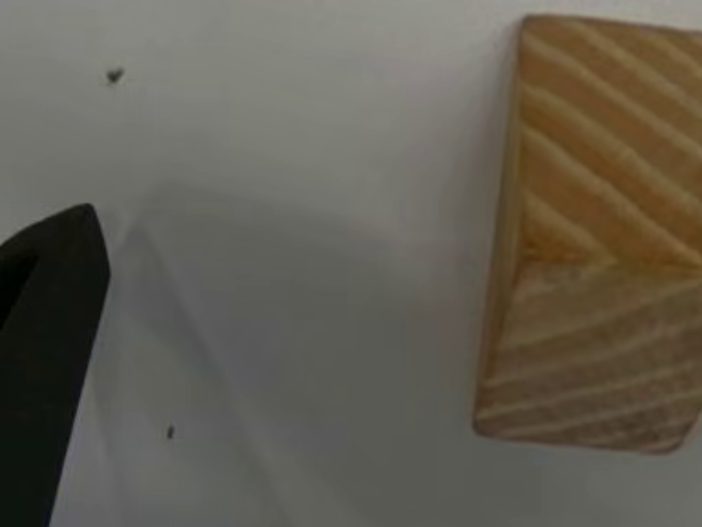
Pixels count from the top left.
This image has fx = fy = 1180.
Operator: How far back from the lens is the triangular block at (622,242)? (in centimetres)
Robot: 11.2 cm
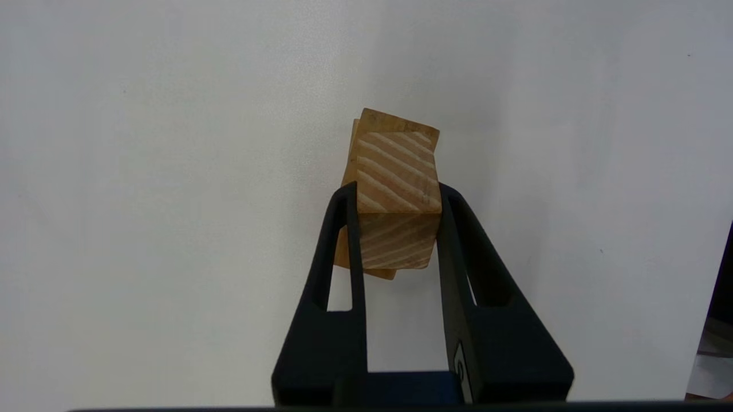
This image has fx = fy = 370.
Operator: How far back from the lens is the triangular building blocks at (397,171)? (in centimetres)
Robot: 11.7 cm
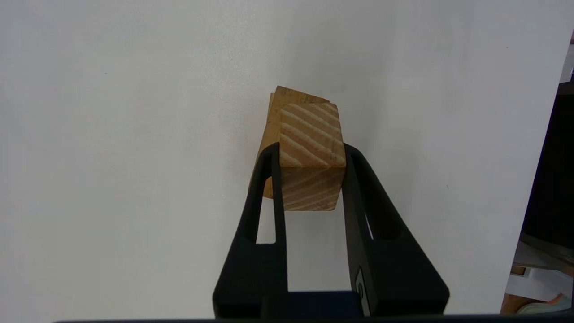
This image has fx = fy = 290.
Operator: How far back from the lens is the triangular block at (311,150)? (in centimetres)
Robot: 11.4 cm
